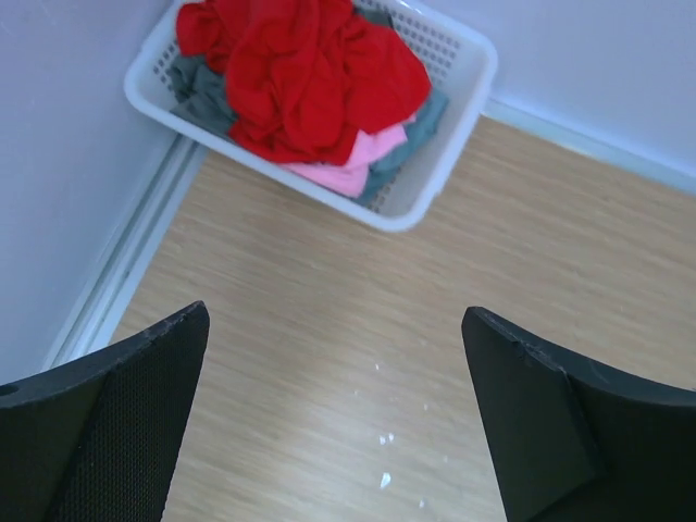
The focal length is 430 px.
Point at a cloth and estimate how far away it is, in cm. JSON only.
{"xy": [318, 75], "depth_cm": 43.1}
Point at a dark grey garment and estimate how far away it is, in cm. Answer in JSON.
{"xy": [197, 86], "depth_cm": 48.8}
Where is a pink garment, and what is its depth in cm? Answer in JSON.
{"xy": [346, 179], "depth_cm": 44.9}
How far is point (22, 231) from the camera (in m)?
0.409
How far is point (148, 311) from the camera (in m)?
0.490
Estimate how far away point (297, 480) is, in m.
0.458
